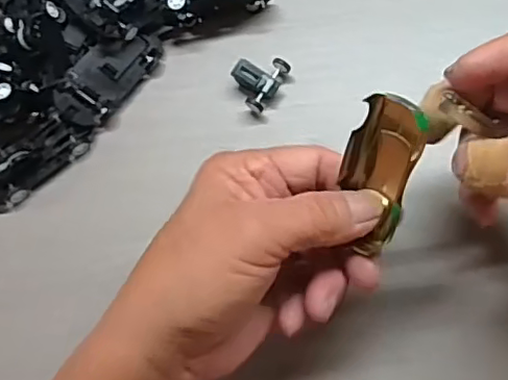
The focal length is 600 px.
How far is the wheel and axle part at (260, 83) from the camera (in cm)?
33.0
